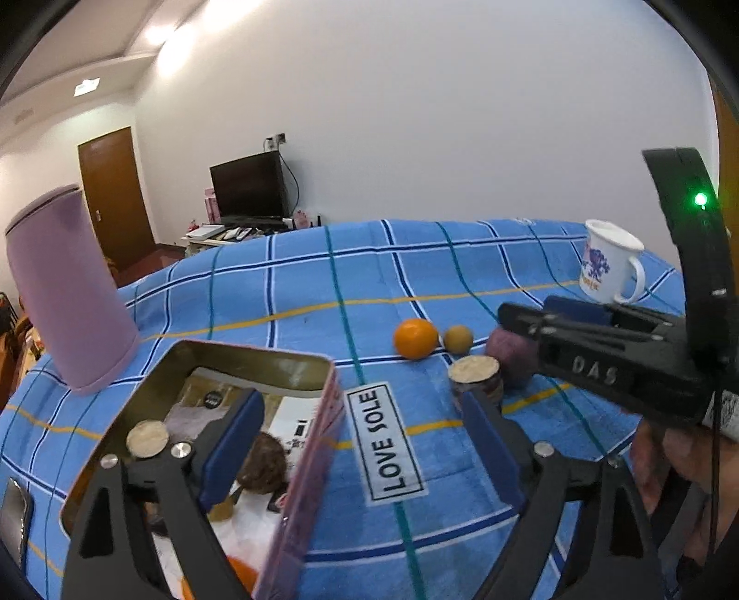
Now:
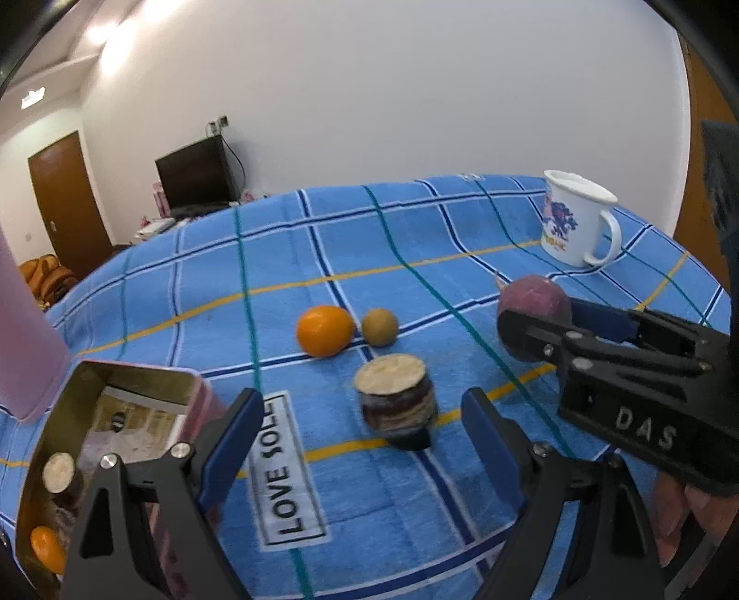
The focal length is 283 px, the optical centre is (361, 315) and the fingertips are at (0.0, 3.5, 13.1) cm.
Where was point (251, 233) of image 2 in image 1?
[341, 252]
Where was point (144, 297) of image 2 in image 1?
[235, 294]
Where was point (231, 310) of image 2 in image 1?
[324, 315]
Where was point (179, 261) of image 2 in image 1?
[272, 267]
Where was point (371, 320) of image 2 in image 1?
[453, 333]
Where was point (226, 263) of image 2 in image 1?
[318, 275]
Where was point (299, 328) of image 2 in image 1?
[396, 334]
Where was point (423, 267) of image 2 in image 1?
[486, 297]
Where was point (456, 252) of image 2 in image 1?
[511, 287]
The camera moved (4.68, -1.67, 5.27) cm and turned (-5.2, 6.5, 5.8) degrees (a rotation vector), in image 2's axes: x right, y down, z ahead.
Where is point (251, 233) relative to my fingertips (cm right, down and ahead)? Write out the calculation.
Match in image 1: (341, 252)
Lens distortion: too large to triangulate
Depth by eye: about 27.9 cm
Right of the camera: about -12.0 cm
Down from the camera: about -8.9 cm
Offset = (right, down, depth) - fingertips = (-12.0, -8.9, 27.9) - (0.0, 3.5, 13.1) = (-12.0, -12.4, 14.8) cm
Between the fingers? no
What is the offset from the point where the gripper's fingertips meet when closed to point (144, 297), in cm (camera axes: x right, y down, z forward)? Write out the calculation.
Match in image 1: (235, 294)
Lens distortion: too large to triangulate
Depth by eye: about 23.7 cm
Right of the camera: about -23.3 cm
Down from the camera: about -2.0 cm
Offset = (right, down, depth) - fingertips = (-23.3, -2.0, 23.7) - (0.0, 3.5, 13.1) = (-23.3, -5.5, 10.6) cm
Between the fingers? no
